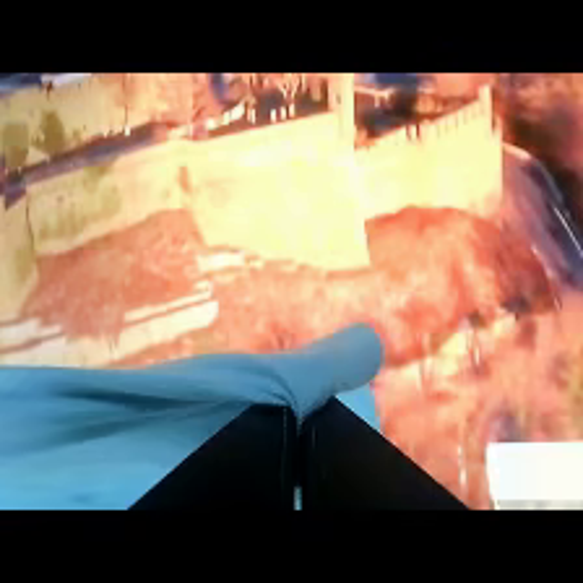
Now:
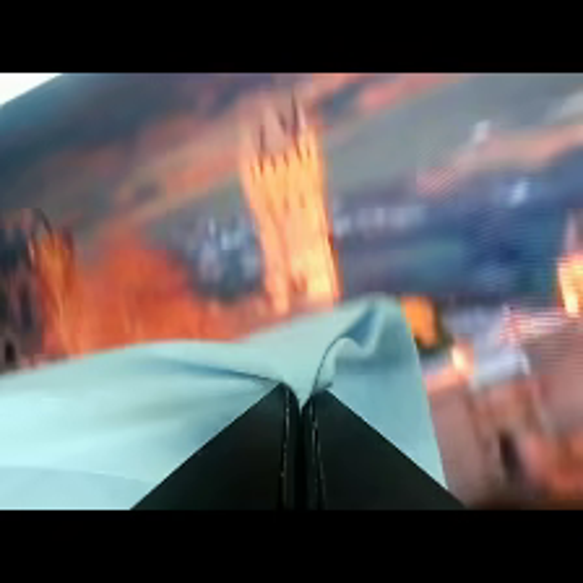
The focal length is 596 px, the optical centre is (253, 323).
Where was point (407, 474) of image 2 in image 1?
on the gripper
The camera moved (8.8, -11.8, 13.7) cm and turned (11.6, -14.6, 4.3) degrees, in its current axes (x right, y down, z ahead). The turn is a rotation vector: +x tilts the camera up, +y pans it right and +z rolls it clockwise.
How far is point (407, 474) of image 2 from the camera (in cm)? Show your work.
Same point in image 1: it moves with the camera, so can't triangulate
Estimated depth ~ 11.5 cm
